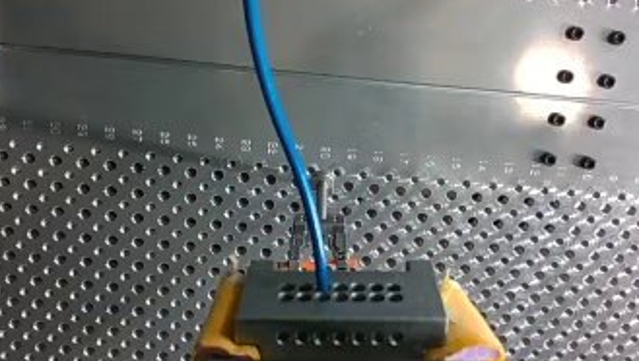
From the camera, how far is pixel (410, 109)? A rough figure will do. Say it as you would aloud.

forty-three centimetres

From the camera, how far is pixel (28, 276)? A rough figure will do. Say it as you would aloud.

forty-seven centimetres

From the camera, how far is pixel (134, 14)? A rough figure will do. Say it as you would aloud.

forty-two centimetres

From the camera, how far is pixel (387, 117)? A rough figure will do. Say it as you would aloud.

forty-three centimetres

From the camera, how far is pixel (150, 156)? A rough figure will do. Say it as you would aloud.

forty-five centimetres

From the camera, how far is pixel (404, 88)? A rough figure will do. Say it as you would aloud.

forty-three centimetres

How far is pixel (616, 63) away from pixel (410, 109)? A rough figure will do. Say it as you would aloud.

fifteen centimetres

What's the z-distance of pixel (616, 63) from the camera? A rough figure will do. Say it as you would aloud.

forty-two centimetres

